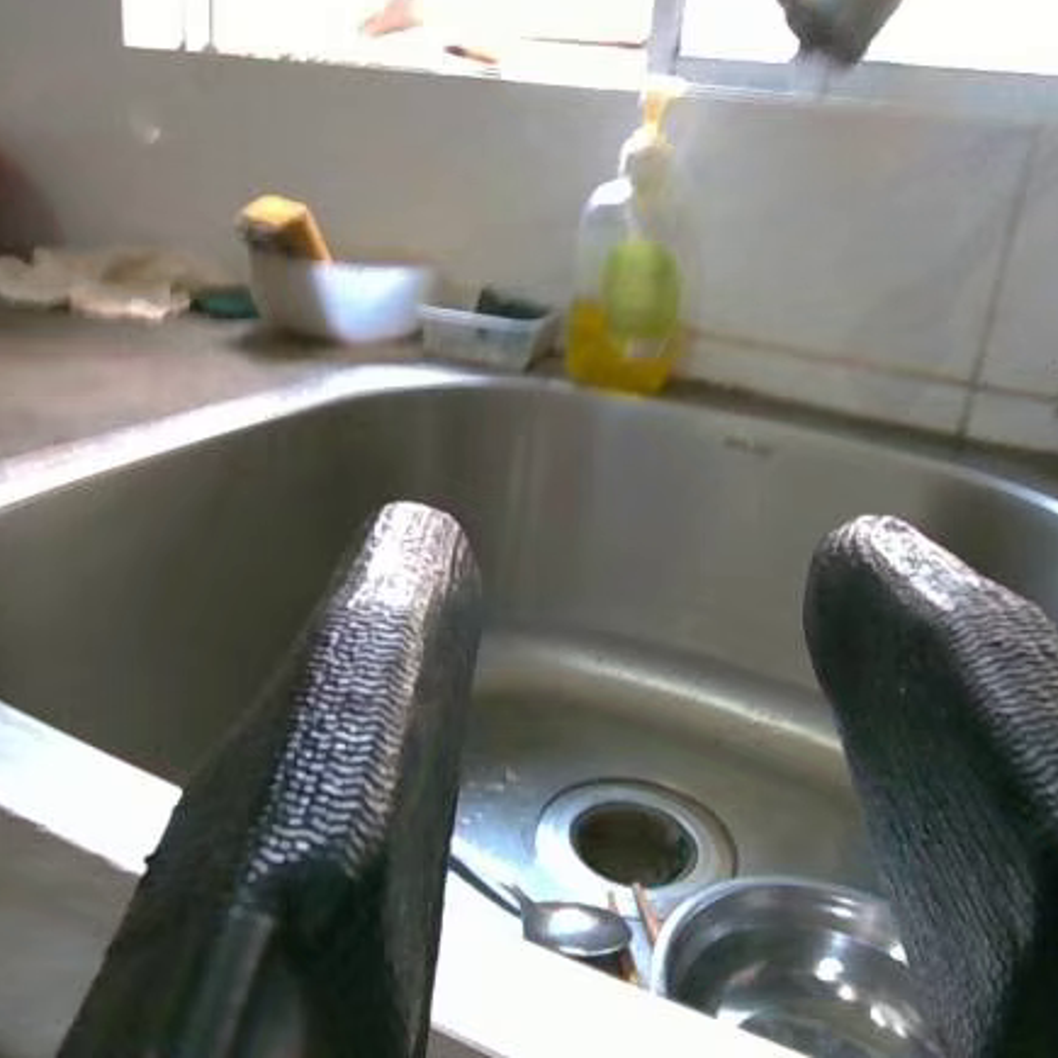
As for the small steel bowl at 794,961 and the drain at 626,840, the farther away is the drain.
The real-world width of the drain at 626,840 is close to 6.7 cm.
